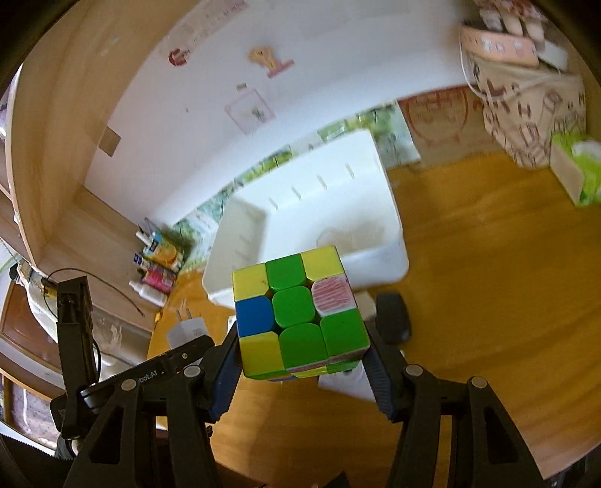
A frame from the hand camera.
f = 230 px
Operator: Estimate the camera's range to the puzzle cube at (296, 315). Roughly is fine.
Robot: Around 4 inches
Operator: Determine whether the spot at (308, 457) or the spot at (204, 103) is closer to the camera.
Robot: The spot at (308, 457)
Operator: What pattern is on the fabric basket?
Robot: It has dark line drawings on a beige background.
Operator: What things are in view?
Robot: A puzzle cube, a white bin, a patterned basket, some bottles, a computer mouse and a green package are on or around a wooden table.
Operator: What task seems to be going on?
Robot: The gripper is holding a puzzle cube, perhaps to put it in the white bin.
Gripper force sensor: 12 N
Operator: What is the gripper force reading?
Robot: 12 N
